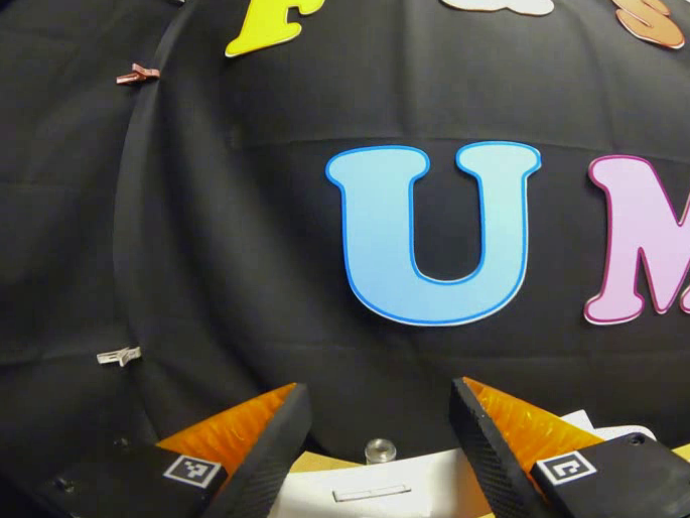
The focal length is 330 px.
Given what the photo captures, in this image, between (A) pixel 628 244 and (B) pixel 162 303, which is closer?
(A) pixel 628 244

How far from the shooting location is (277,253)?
0.527 meters

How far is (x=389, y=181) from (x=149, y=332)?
2.003 ft

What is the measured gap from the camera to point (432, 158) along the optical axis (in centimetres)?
44.6

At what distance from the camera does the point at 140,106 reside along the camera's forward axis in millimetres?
570

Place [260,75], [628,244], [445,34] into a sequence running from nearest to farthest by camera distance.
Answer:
[628,244]
[445,34]
[260,75]

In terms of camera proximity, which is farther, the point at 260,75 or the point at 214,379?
the point at 214,379

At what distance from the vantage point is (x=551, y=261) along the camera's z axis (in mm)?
404

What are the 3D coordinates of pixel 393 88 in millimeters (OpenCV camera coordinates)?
(72, -315, 452)

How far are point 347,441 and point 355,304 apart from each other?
0.318 metres

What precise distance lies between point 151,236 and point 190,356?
0.295m

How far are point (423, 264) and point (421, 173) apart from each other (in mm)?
154

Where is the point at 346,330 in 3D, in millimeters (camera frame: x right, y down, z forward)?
(0, 129, 504)

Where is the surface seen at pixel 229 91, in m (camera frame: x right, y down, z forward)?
(-0.239, -0.373, 0.530)

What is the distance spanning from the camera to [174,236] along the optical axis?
58.2 centimetres

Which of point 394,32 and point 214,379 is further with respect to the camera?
point 214,379

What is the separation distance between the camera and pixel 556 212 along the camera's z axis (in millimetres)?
395

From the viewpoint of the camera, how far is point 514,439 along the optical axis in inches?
3.29

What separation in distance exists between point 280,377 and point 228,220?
1.090 ft

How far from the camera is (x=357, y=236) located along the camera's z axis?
489 millimetres

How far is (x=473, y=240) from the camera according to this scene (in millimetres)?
441

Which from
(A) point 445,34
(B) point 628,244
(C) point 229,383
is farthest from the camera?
(C) point 229,383

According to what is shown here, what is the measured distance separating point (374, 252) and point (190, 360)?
1.541 feet
